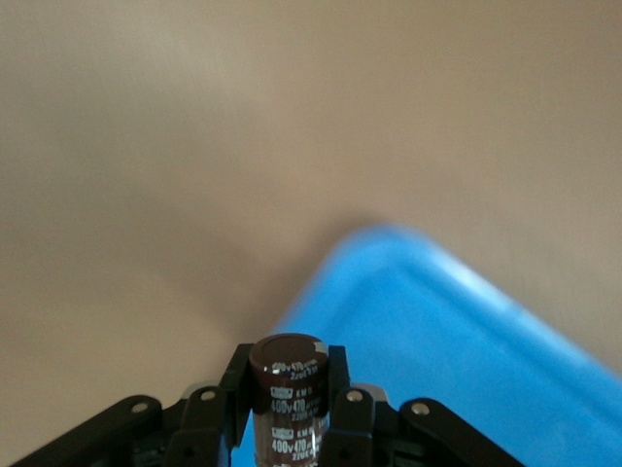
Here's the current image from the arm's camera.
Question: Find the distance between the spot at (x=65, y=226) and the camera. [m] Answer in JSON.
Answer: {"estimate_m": 0.237}

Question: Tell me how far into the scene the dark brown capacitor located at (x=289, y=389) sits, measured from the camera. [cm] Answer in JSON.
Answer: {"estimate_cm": 12.9}

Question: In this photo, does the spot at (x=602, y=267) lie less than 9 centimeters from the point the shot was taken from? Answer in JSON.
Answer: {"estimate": false}

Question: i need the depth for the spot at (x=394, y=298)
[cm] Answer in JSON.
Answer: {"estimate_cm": 22.7}

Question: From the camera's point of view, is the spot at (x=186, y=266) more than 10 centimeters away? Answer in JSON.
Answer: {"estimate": true}

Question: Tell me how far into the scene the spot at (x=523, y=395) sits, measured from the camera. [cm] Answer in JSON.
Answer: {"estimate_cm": 22.9}

